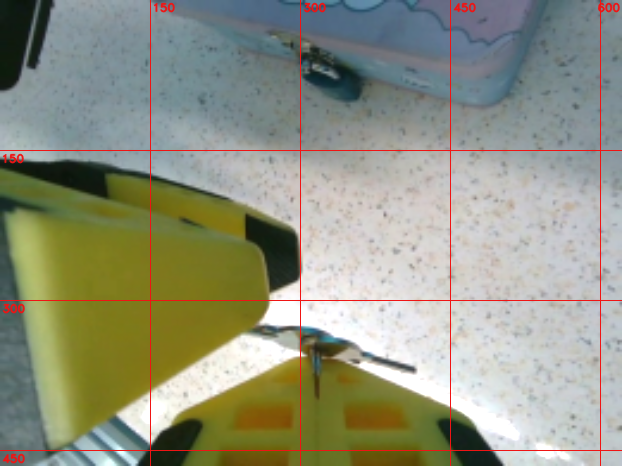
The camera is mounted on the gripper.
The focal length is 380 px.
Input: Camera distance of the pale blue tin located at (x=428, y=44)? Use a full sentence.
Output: The estimated depth of the pale blue tin located at (x=428, y=44) from the camera is 12.6 centimetres.
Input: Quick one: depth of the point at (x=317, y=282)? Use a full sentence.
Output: From where the picture was taken, the point at (x=317, y=282) is about 23.5 centimetres away.
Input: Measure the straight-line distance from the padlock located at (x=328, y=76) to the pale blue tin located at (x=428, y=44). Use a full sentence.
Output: The distance from the padlock located at (x=328, y=76) to the pale blue tin located at (x=428, y=44) is 6.9 centimetres.
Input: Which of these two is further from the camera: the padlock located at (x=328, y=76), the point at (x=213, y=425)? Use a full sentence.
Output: Checking the padlock located at (x=328, y=76) against the point at (x=213, y=425), the farther from the camera turns out to be the padlock located at (x=328, y=76).
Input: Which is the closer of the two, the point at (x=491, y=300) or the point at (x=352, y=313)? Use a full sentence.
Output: Of the point at (x=491, y=300) and the point at (x=352, y=313), the camera is closer to the point at (x=491, y=300).
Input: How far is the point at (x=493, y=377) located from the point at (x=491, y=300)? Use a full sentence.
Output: The estimated distance from the point at (x=491, y=300) to the point at (x=493, y=377) is 4.0 centimetres.
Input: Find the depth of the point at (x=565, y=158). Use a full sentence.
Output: From the viewpoint of this photo, the point at (x=565, y=158) is 17.3 centimetres away.
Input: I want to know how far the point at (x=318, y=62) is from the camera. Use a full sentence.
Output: The distance from the camera to the point at (x=318, y=62) is 17.8 centimetres.
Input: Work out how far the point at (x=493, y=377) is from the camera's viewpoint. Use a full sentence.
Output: Seen from the camera, the point at (x=493, y=377) lies at a depth of 19.3 centimetres.
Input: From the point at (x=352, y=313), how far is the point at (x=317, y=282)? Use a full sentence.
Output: The real-world distance between the point at (x=352, y=313) and the point at (x=317, y=282) is approximately 2.8 centimetres.
